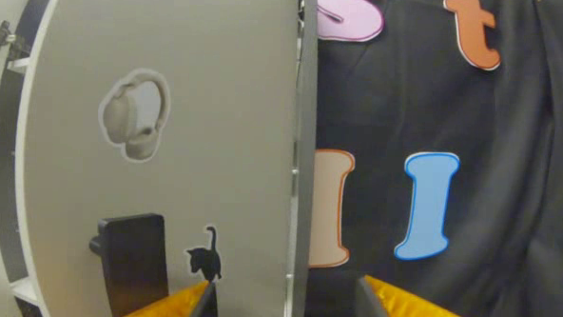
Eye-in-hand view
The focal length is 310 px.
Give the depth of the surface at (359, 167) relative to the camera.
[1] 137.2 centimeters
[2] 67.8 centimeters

2

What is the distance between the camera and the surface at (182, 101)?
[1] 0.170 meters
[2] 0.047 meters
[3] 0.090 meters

1

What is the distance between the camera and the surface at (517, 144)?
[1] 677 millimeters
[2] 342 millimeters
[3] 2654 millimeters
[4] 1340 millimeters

1

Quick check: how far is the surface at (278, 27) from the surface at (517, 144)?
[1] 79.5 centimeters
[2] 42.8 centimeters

1

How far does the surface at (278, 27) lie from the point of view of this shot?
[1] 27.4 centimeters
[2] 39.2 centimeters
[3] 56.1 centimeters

1

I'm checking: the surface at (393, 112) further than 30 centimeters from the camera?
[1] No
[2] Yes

2

